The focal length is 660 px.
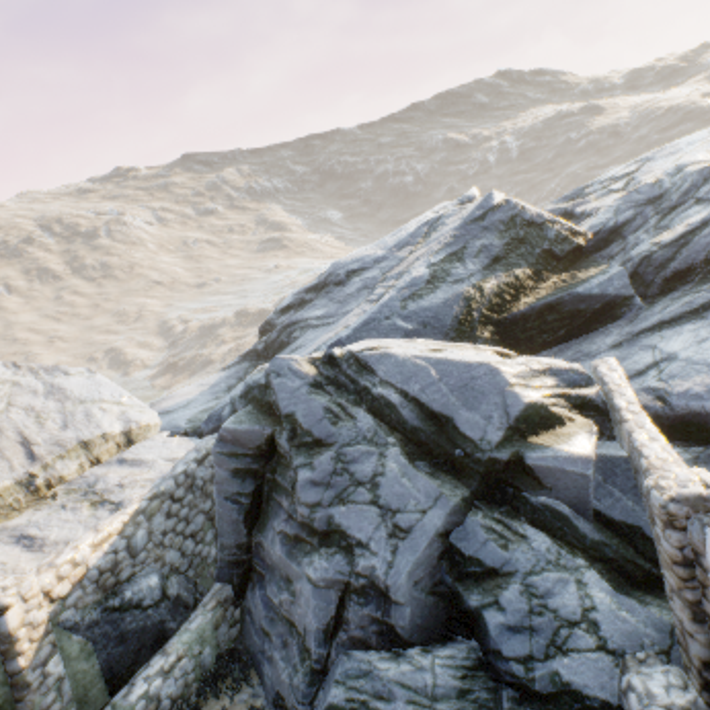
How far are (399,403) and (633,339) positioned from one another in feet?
20.7

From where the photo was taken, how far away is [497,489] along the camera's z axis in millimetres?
10334

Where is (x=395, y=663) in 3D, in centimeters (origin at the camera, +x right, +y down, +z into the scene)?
(51, 387, 898)

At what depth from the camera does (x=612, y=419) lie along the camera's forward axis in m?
11.4

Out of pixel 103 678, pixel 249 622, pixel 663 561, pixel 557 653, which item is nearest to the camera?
pixel 663 561

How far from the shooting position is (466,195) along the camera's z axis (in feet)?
64.7

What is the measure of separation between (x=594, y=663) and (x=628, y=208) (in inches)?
540

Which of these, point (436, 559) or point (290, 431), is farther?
point (290, 431)

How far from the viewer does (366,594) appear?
9.56 metres

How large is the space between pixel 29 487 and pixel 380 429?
9256mm

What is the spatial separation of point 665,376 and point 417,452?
5.10m

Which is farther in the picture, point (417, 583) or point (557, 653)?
point (417, 583)

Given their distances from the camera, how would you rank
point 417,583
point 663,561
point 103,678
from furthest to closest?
point 103,678, point 417,583, point 663,561

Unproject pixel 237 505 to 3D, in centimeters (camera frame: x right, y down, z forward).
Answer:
(-215, 268, 1247)

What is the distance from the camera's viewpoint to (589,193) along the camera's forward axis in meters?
22.4

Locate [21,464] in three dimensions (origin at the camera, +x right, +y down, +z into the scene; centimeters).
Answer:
(-790, 251, 1603)

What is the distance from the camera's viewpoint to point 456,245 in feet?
54.6

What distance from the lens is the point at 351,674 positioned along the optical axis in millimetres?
9256

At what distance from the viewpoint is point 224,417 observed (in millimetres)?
14913

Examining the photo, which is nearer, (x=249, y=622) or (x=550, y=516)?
(x=550, y=516)

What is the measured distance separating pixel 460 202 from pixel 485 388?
1017 centimetres

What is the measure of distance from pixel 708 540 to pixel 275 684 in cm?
692

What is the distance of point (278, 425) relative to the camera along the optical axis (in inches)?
464
